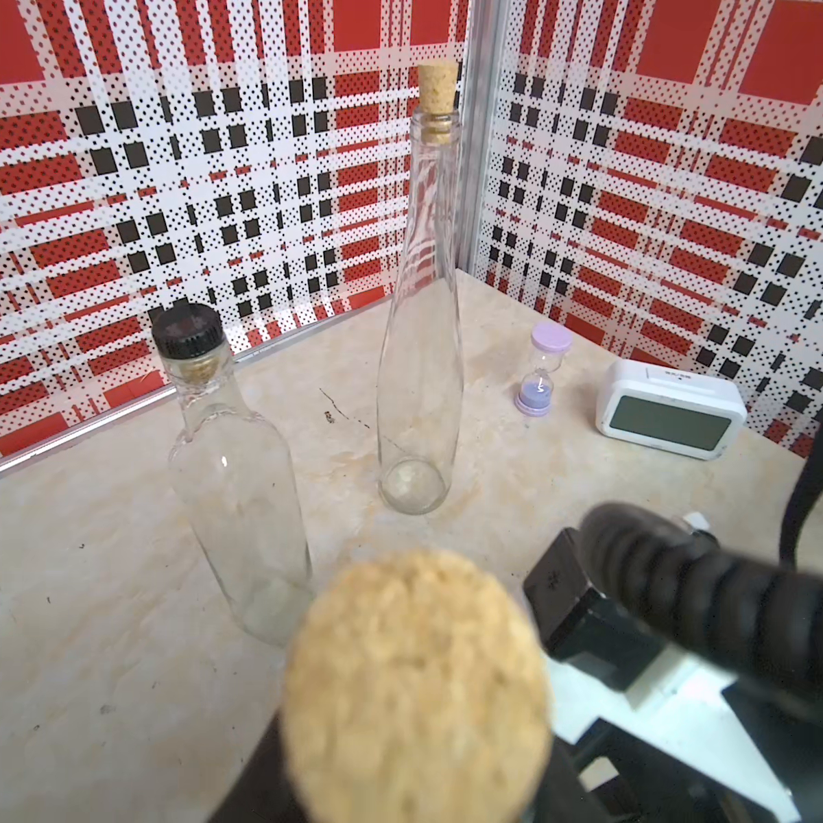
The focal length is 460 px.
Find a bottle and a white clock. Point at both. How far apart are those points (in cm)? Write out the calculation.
Bottle: pixel (230, 458), depth: about 24.5 cm
White clock: pixel (682, 413), depth: about 48.7 cm
Gap in the image plane: about 38.5 cm
Depth gap = 48.7 - 24.5 = 24.2 cm
Straight-line distance = sqrt(gap in the image plane^2 + depth gap^2) = sqrt(38.5^2 + 24.2^2) = 45.5 cm
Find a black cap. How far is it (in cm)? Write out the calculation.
Location: (188, 327)
Edges: (155, 341), (218, 317)
Size in pixels = sqrt((218 - 155)^2 + (341 - 317)^2) = 67 px
True size: about 2.8 cm
Depth = focal length * true size / size in pixels = 460 * 2.8 / 67 = 19.2 cm
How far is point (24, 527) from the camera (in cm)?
43.3
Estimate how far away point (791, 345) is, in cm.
53.4
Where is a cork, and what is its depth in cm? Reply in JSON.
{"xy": [440, 70], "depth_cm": 24.6}
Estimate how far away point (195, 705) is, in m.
0.337
